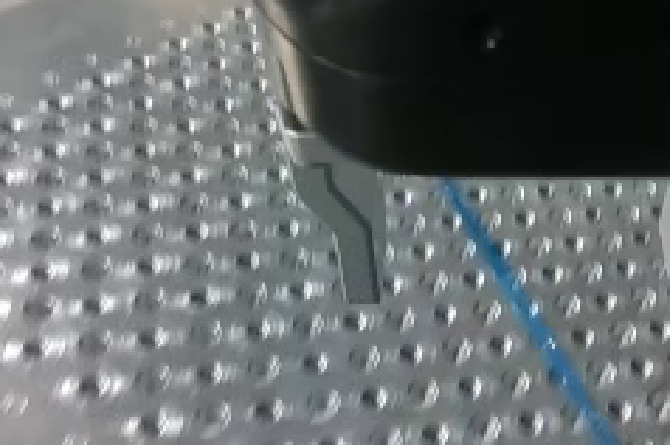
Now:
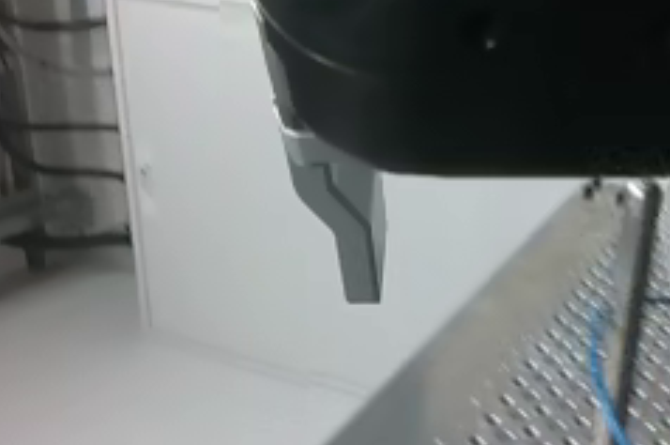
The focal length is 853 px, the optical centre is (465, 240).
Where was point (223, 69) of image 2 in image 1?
out of view
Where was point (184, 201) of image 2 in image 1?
out of view
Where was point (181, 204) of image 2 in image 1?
out of view
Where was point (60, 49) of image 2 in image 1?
out of view
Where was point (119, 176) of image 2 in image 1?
out of view
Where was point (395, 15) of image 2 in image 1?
on the gripper
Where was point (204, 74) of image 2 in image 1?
out of view
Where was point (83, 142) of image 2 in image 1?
out of view
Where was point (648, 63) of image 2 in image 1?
on the gripper
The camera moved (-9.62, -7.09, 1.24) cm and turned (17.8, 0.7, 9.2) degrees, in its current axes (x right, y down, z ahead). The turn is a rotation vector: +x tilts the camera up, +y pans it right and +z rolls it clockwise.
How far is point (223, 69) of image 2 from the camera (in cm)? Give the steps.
Same point in image 1: out of view, so can't triangulate
Depth by eye ≈ 149.4 cm
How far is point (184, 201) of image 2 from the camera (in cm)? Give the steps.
Same point in image 1: out of view, so can't triangulate
Depth by eye ≈ 163.6 cm
